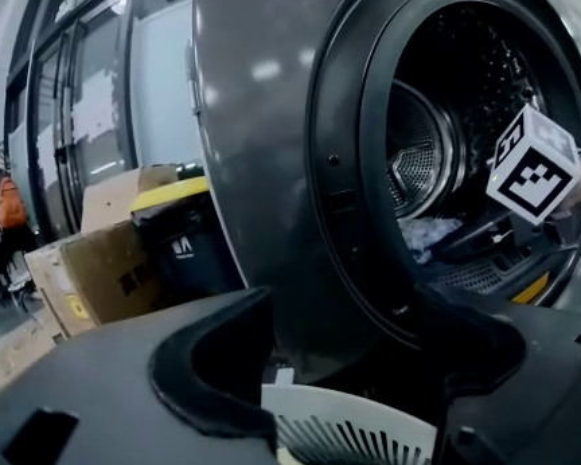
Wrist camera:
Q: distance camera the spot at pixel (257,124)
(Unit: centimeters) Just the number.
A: 12.0
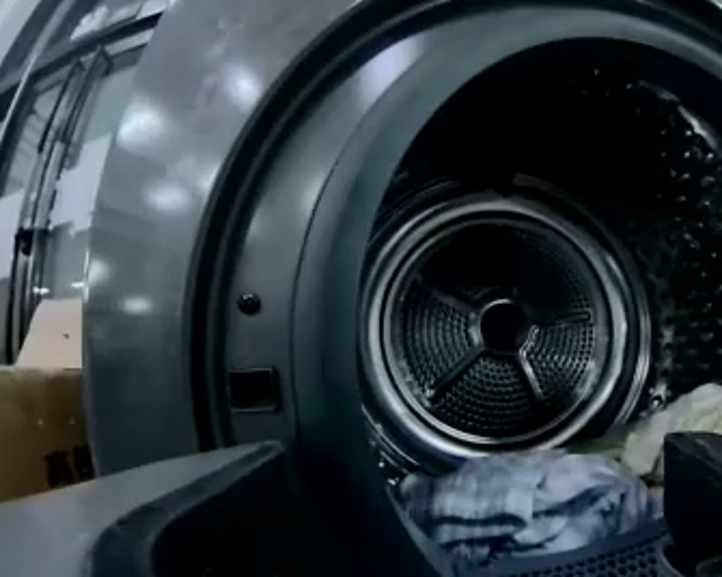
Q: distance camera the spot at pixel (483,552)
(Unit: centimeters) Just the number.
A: 18.3
